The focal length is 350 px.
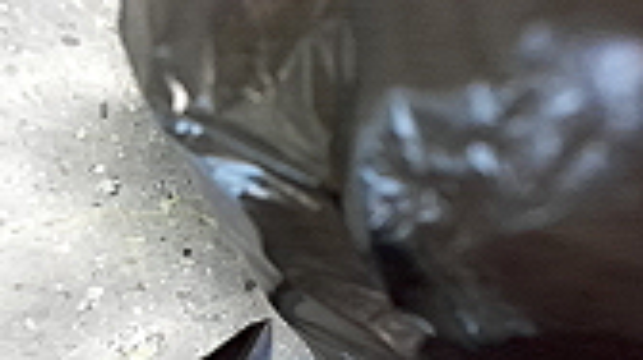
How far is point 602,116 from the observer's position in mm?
109

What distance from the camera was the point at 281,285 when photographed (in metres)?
0.128

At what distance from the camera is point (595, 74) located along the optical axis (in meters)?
0.108

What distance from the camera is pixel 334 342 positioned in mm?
134

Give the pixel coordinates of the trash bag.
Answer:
(288, 162)

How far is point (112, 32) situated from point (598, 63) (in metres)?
0.162

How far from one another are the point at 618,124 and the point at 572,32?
32 millimetres

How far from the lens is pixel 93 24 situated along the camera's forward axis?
0.117 metres

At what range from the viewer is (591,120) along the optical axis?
0.358 ft

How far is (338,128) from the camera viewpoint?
10.4 centimetres

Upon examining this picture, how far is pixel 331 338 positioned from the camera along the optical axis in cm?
13.4

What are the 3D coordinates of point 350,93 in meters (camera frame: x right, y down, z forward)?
(0.009, -0.026, 0.103)

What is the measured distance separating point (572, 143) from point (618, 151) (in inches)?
0.54

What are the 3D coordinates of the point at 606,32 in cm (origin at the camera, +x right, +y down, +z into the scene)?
(9.0, -4.7, 10.9)
